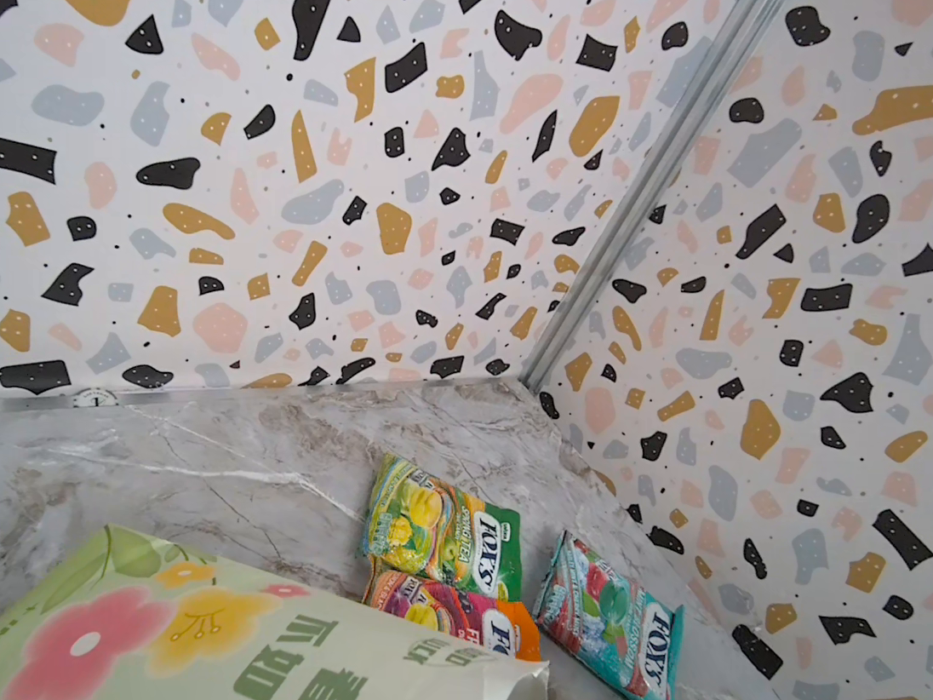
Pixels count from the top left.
From this photo, how wide is the bag at <605, 621>? Use centimeters. Return JSON. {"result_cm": 14.9}
Could you estimate how far the green packet at <434, 532> is from the camera? Use centimeters. Return JSON. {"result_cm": 53.1}
What's the distance from my viewpoint to the bag at <605, 621>? Use centimeters. Return JSON. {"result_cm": 53.5}
